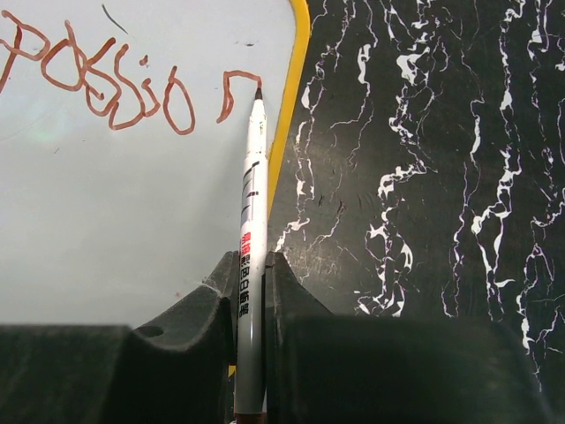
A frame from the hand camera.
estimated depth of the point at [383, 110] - 17 in.
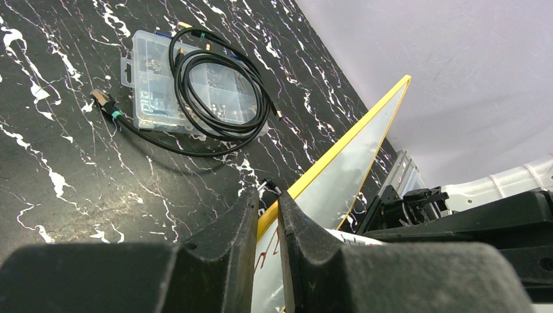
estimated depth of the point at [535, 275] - 7 in.
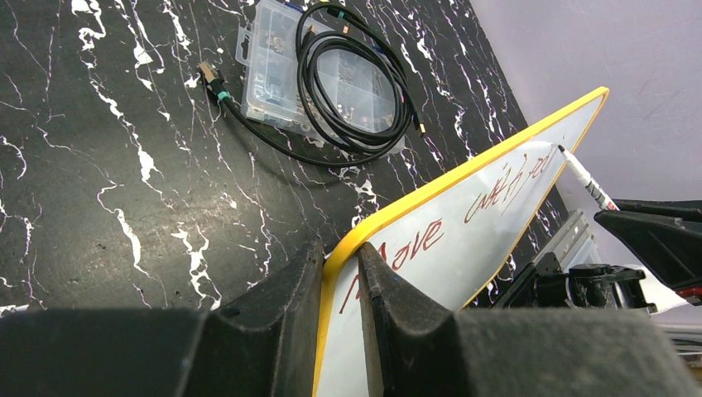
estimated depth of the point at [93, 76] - 12 in.
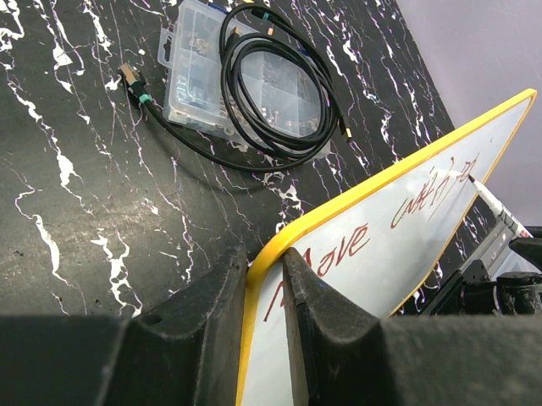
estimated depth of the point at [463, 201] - 14 in.
